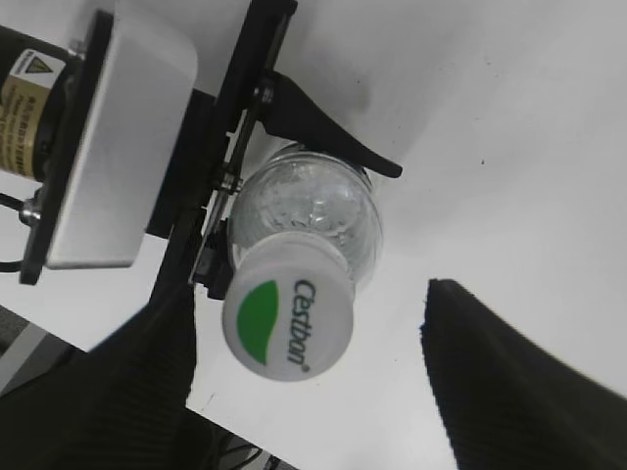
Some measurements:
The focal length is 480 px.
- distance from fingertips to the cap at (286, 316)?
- 1.2 cm
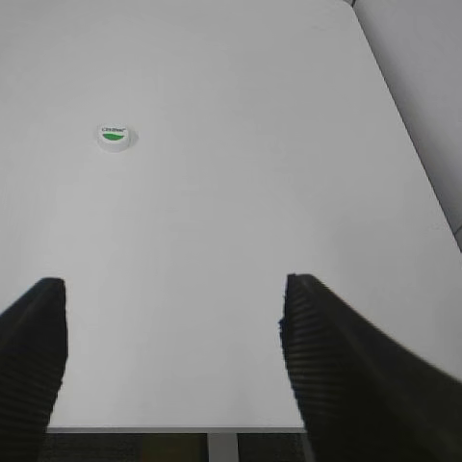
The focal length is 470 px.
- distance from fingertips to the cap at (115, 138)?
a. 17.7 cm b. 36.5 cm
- b
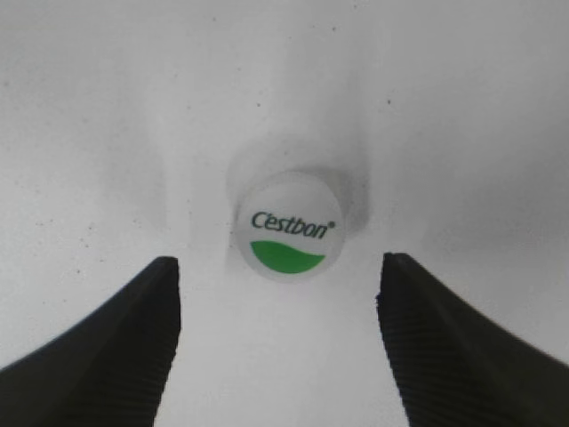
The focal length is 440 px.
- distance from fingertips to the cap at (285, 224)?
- 2.0 cm
